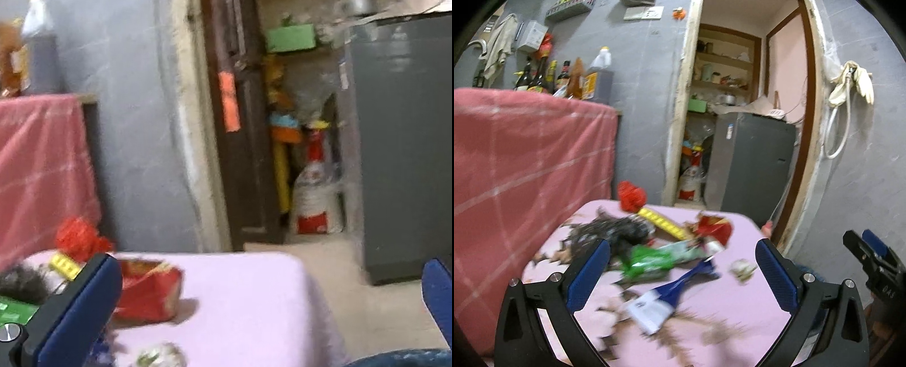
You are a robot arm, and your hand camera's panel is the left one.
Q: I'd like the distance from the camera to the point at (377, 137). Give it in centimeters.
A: 98.0 centimeters
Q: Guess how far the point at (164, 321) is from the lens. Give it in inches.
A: 13.2 inches
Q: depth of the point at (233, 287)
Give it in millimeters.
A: 386 millimeters
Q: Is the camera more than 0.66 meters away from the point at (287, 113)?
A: yes
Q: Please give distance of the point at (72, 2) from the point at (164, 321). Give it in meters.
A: 0.767 meters
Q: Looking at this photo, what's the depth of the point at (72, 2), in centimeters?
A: 74.2 centimeters
